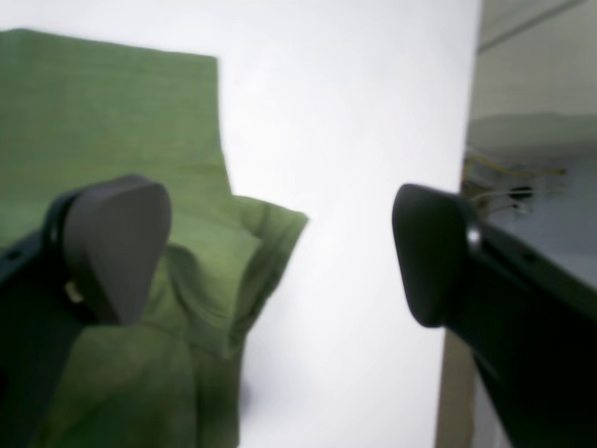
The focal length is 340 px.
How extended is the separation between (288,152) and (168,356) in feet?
0.56

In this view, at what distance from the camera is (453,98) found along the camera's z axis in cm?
36.4

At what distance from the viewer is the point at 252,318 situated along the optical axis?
0.783 ft

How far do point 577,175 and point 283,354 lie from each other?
144.2 centimetres

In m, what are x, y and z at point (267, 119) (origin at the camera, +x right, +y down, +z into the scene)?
(-0.025, -0.080, 0.261)

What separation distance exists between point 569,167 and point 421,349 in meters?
1.33

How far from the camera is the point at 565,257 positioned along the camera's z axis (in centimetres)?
127.4

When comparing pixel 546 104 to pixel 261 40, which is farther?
pixel 546 104

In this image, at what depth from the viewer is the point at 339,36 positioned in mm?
301

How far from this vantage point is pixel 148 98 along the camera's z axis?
0.714 ft

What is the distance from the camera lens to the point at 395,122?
0.32m

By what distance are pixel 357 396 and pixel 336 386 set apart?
0.077 feet

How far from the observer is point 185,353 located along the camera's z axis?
218 mm

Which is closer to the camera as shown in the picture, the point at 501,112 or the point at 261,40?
the point at 261,40

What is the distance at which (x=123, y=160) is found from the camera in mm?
208

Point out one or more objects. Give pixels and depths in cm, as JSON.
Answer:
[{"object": "shirt", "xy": [60, 125], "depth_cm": 19.2}]

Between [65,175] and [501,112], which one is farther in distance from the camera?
[501,112]

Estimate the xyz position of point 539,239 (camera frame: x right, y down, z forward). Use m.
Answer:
(0.900, 0.060, 1.351)
